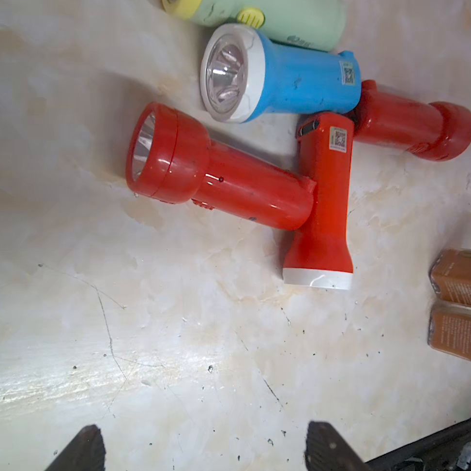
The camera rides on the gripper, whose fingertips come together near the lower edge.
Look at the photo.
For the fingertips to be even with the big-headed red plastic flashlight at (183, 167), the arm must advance 0.105 meters.
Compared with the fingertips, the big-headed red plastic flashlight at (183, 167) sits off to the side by 0.009 meters to the left.
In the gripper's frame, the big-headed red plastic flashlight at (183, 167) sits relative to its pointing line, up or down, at 0.054 meters up.
